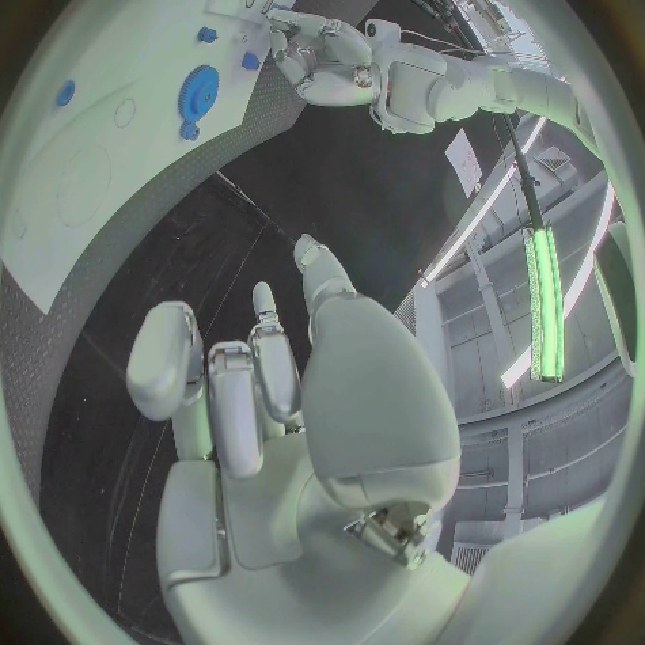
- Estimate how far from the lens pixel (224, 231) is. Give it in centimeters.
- 70.6 cm
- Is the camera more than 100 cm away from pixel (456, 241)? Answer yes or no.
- yes
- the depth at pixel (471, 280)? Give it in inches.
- 95.9 in
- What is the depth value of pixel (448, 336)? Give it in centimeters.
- 263.6 cm
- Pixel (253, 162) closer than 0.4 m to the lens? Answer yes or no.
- no
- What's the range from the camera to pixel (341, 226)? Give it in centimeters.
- 95.0 cm
